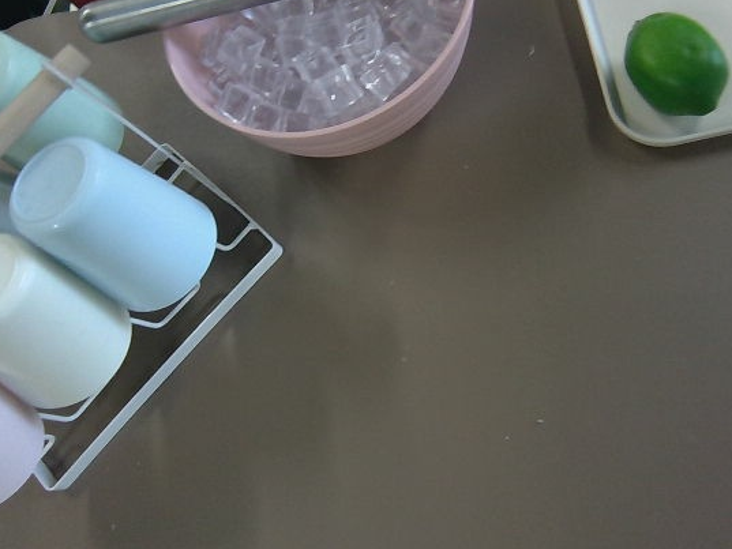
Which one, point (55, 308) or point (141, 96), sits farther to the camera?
point (141, 96)

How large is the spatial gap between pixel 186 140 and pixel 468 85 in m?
0.218

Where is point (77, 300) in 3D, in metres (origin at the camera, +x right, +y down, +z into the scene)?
(-0.148, 0.013, 0.332)

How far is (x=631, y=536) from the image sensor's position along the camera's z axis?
344mm

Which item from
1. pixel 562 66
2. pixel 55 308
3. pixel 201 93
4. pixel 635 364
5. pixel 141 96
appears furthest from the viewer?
pixel 141 96

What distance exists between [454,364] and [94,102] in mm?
267

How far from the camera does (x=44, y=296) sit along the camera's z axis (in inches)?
12.39

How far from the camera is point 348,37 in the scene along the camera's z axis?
404mm

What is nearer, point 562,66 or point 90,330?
point 90,330

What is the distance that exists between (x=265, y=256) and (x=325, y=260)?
0.140 ft

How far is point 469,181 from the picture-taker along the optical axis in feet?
1.390

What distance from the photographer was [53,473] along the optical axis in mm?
443

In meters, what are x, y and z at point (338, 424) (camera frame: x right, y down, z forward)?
(-0.017, 0.095, 0.403)

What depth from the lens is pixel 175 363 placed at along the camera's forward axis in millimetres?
443

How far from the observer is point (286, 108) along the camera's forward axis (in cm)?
40.2

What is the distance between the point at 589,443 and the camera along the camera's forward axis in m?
0.362

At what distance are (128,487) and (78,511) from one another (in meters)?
0.040

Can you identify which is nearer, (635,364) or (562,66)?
(635,364)

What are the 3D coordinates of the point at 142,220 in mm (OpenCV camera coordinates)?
(-112, -27, 322)

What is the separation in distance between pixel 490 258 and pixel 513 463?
0.127 metres

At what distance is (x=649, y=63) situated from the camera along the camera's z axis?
1.218 feet

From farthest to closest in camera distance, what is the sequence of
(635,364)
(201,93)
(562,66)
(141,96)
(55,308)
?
(141,96), (562,66), (201,93), (635,364), (55,308)

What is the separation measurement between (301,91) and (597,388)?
0.257 m
